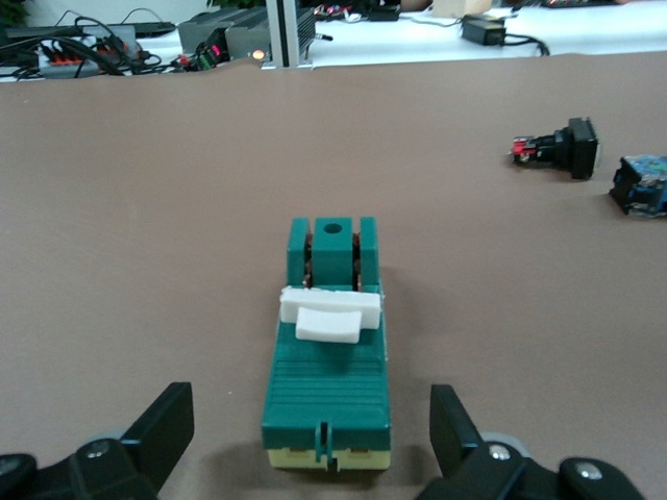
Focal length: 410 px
how far between point (109, 114) and the white lever near (329, 315)
In centimetres, please.
Answer:
Around 49.1 centimeters
how far between point (367, 235) and point (315, 195)
In centimetres, please.
Answer:
Around 13.9 centimeters
how far between point (101, 204) and point (260, 151)
In centimetres, please.
Answer:
Around 14.6 centimeters
how far between point (181, 348) and point (168, 285)
In centimetres, please.
Answer:
Around 5.2 centimeters
Is the white lever near (329, 315) further away from the camera than point (101, 204)?
Answer:
No
Depth reading at point (109, 114)? In centimetres, please.
Answer:
Around 50.1 centimeters
I need to know: is point (181, 348) over 30 centimeters from the camera?
Answer:
No
